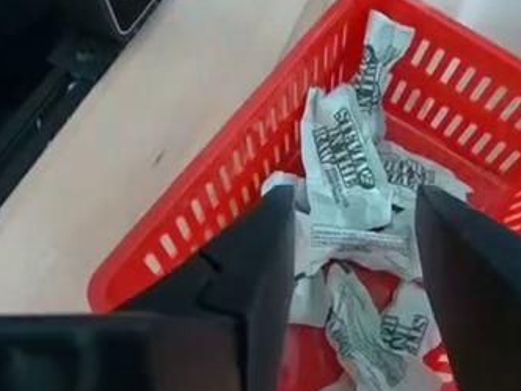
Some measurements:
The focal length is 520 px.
[request] Should the gripper move right or left so that it ends up farther from the basket at pixel 218,200?
[reply] Right.
[request] Hey, how would you shift the basket at pixel 218,200 so it ends up where the single Stevia packet at pixel 347,167 is? Use the camera's left/right, up/down and forward/back. I need it in mm.
[reply] Right 44 mm, up 9 mm, forward 23 mm.
